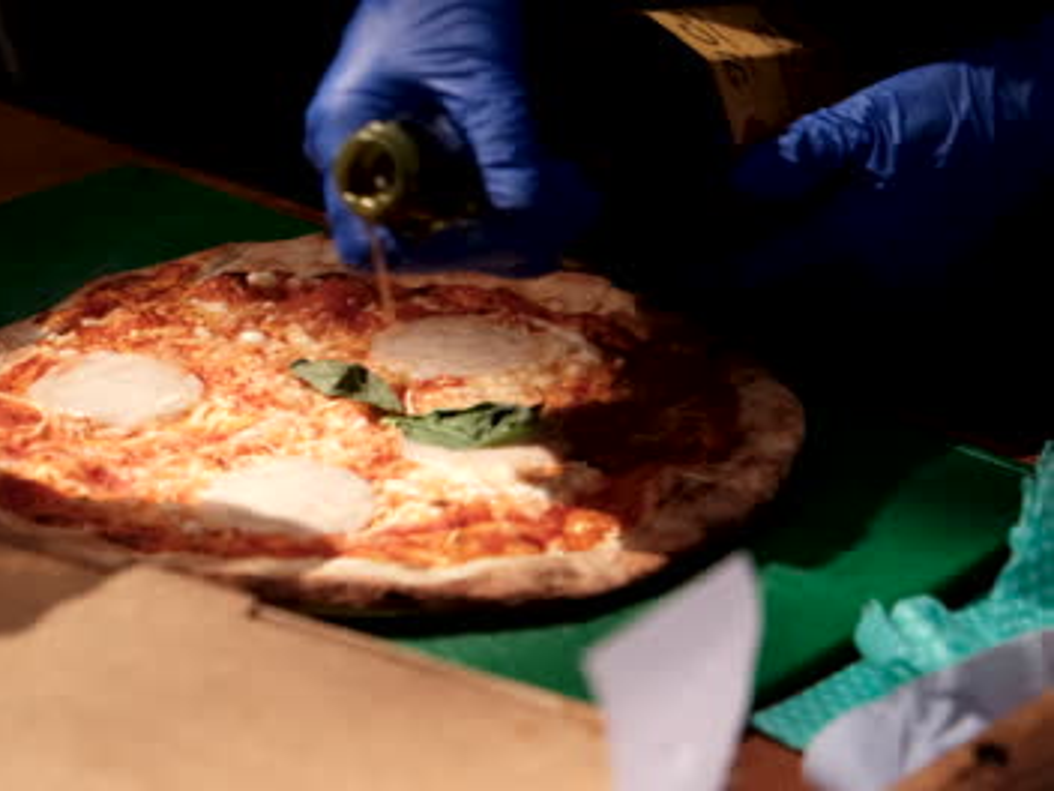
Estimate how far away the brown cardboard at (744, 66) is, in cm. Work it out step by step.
Endpoints: (662, 8), (755, 142)
Real size ≈ 5.8 cm
Apparent size = √((755 - 662)² + (142 - 8)²) = 163 px
Focal length ≈ 3260 px
Depth = focal length × real size / apparent size = 3260 × 5.8 / 163 = 116.0 cm
